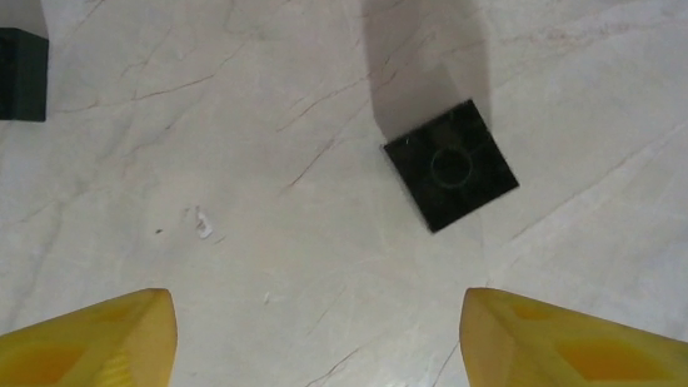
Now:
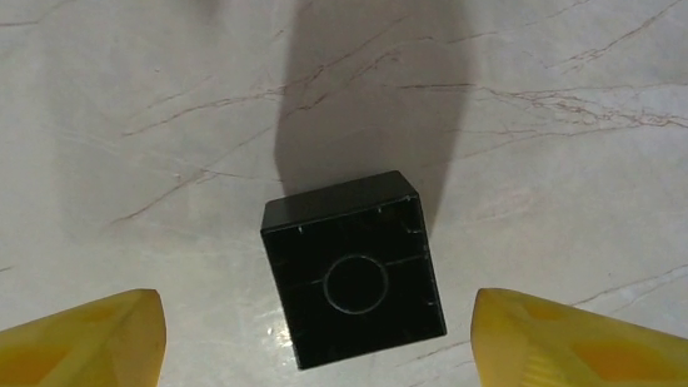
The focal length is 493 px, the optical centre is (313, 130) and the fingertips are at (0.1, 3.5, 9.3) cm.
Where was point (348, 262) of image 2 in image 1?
[442, 154]
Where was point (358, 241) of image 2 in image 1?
[444, 139]
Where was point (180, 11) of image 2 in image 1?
[295, 46]
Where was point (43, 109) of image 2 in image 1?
[225, 127]
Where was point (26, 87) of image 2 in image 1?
[213, 116]
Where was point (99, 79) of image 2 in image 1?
[255, 100]
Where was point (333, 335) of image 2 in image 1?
[445, 206]
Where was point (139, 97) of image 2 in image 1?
[282, 104]
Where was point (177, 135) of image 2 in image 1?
[310, 122]
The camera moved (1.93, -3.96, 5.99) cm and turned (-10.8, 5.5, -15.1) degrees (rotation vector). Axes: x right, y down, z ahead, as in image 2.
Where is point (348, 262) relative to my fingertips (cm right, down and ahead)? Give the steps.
Match in image 1: (442, 154)
Lens distortion: small
Corrected for the turn = (442, 154) rotated by (10.8, -5.5, 15.1) degrees = (395, 88)
Shift in y = 88 − 262 = -174 px
Pixels from centre = 88 − 130 = -42 px
Depth = (focal length × move down − pixels from centre × move ahead) ÷ shift = (493 × (-3.96) − (-42) × 5.99) ÷ (-174) = (-1952.28 − (-251.58)) ÷ (-174) = -1700.7 ÷ (-174) = 9.8 cm
Right of the camera = (x − centre x) × depth ÷ focal length = (348 − 313) × 9.8 ÷ 493 = 0.7 cm
Down from the camera = (y − centre y) × depth ÷ focal length = (262 − 130) × 9.8 ÷ 493 = 2.6 cm
From the fingertips = (right, down, depth) − fingertips = (0.7, 2.6, 9.8) − (0.1, 3.5, 9.3) = (0.6, -0.9, 0.5) cm
If I closed now, would that point be between the fingertips? maybe
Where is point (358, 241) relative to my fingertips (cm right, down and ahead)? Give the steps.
Match in image 1: (444, 139)
Lens distortion: small
Corrected for the turn = (444, 139) rotated by (10.8, -5.5, 15.1) degrees = (401, 75)
Shift in y = 75 − 241 = -166 px
Pixels from centre = 75 − 130 = -55 px
Depth = (focal length × move down − pixels from centre × move ahead) ÷ shift = (493 × (-3.96) − (-55) × 5.99) ÷ (-166) = (-1952.28 − (-329.45)) ÷ (-166) = -1622.83 ÷ (-166) = 9.8 cm
Right of the camera = (x − centre x) × depth ÷ focal length = (358 − 313) × 9.8 ÷ 493 = 0.9 cm
Down from the camera = (y − centre y) × depth ÷ focal length = (241 − 130) × 9.8 ÷ 493 = 2.2 cm
From the fingertips = (right, down, depth) − fingertips = (0.9, 2.2, 9.8) − (0.1, 3.5, 9.3) = (0.8, -1.3, 0.5) cm
If I closed now, would that point be between the fingertips? maybe
